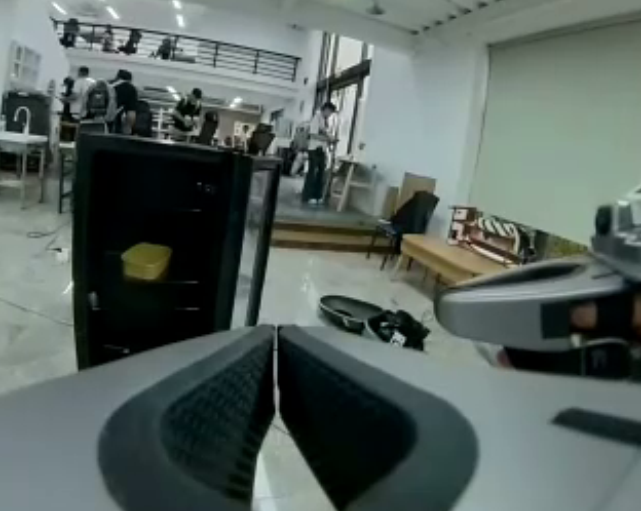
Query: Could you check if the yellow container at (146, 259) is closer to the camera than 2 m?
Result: yes
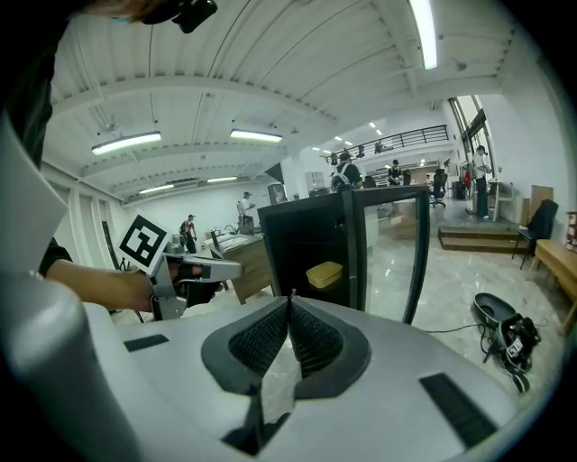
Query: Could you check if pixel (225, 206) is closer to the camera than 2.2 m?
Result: no
